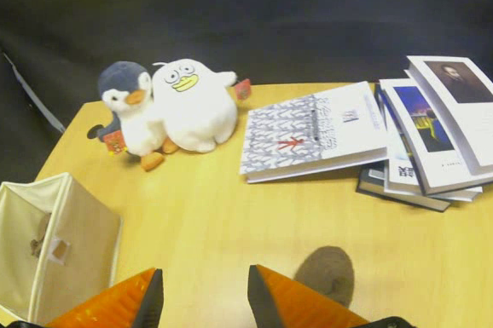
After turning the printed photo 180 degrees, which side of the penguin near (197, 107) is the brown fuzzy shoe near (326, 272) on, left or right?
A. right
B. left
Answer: B.
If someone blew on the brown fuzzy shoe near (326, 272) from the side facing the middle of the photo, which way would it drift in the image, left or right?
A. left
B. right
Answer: B.
